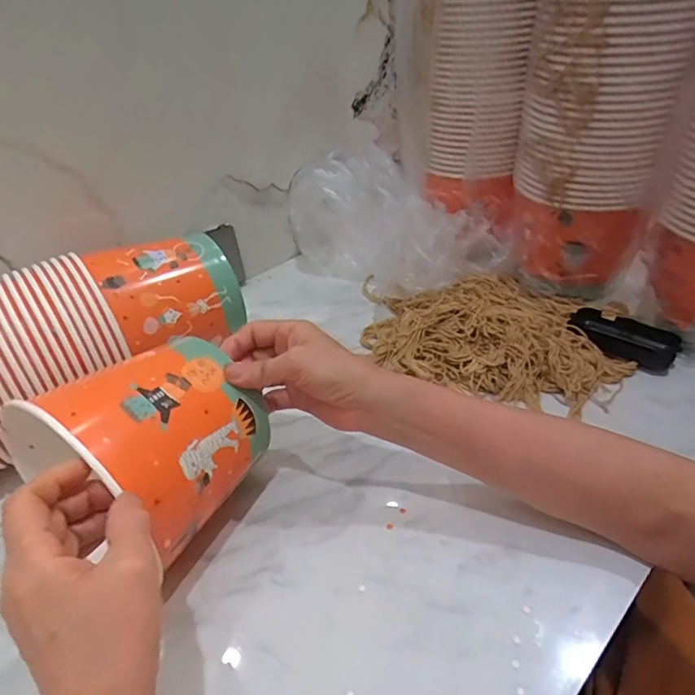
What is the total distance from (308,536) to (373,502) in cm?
6.2

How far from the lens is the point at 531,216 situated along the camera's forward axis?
1.929 feet

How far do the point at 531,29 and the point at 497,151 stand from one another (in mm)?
136

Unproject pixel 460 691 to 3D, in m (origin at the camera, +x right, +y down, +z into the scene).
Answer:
(0.072, 0.219, 0.315)

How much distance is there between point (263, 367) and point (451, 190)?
415 mm

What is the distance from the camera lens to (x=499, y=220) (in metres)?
0.640

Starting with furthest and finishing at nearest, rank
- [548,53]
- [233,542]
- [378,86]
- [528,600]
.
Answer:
1. [378,86]
2. [548,53]
3. [233,542]
4. [528,600]

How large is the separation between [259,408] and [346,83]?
1.890 feet

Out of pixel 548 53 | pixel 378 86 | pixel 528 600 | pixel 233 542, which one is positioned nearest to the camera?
pixel 528 600

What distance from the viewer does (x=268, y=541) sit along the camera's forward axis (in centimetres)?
40.5

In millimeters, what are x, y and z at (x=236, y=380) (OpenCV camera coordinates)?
(-86, 25, 381)

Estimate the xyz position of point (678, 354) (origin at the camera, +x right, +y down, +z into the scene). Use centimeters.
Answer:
(35.0, 0.7, 52.1)

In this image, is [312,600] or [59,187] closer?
[312,600]

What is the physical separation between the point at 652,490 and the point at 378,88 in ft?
2.285

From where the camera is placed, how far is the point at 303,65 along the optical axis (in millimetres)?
732

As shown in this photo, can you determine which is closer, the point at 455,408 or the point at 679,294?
the point at 455,408

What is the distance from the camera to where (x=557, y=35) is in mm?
490

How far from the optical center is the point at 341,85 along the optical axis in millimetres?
748

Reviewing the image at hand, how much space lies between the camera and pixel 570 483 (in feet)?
1.173

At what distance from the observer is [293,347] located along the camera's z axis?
37.5 centimetres

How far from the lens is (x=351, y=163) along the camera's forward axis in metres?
0.674

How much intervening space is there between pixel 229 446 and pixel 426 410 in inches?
5.93

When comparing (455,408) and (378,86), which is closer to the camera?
(455,408)
